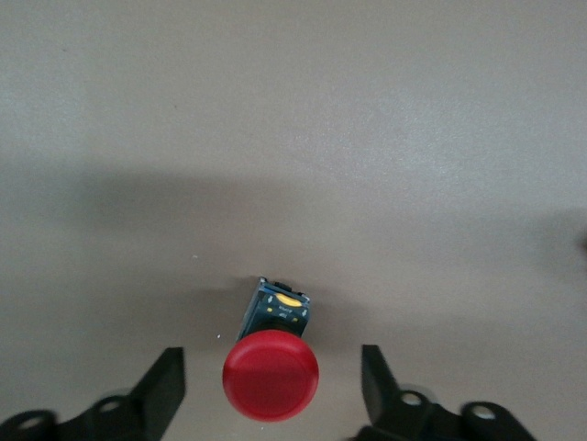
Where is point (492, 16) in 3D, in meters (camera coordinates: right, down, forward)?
(0.108, -0.115, 0.194)

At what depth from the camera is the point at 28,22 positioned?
18.1 cm

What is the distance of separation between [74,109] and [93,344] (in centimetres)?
13.2

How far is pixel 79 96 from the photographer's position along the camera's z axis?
187mm

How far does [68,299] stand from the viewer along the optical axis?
0.663 ft

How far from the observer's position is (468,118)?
201mm

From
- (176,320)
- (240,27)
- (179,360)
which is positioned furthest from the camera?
(176,320)

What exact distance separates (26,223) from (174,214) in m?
0.082

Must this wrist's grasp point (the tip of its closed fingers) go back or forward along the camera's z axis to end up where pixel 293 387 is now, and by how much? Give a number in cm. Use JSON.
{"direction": "back", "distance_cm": 2.6}

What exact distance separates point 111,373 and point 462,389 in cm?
21.8

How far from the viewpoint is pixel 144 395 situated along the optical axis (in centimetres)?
11.6

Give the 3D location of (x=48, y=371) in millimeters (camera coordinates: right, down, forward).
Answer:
(-146, 87, 207)

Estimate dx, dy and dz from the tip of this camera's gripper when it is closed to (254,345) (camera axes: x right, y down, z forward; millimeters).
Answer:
(-6, -16, -27)

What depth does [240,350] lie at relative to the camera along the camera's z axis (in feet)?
0.449

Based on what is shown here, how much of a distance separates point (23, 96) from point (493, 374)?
318mm

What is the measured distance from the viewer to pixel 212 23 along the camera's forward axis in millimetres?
186

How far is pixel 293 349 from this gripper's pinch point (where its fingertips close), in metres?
0.031

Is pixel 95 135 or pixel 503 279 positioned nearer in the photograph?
pixel 95 135

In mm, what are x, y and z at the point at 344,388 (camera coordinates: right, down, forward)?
(30, 102, 221)

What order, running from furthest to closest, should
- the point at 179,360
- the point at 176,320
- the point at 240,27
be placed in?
the point at 176,320 → the point at 240,27 → the point at 179,360

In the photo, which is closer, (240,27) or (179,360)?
(179,360)

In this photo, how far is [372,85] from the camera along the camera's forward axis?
19.6cm

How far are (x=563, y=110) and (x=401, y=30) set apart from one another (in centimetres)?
10.6

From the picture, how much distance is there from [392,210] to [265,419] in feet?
0.419

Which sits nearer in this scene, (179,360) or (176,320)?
(179,360)

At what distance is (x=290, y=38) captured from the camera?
190 mm

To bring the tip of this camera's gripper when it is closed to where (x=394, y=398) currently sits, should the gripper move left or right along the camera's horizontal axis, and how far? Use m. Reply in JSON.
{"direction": "right", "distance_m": 0.041}
